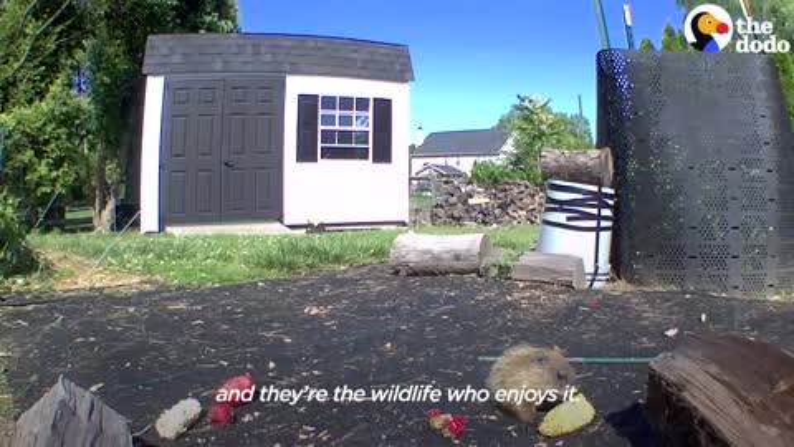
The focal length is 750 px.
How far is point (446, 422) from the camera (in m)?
3.082
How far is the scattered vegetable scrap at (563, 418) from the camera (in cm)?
304.0
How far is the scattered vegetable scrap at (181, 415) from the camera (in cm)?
316.8
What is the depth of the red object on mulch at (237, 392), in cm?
342.8
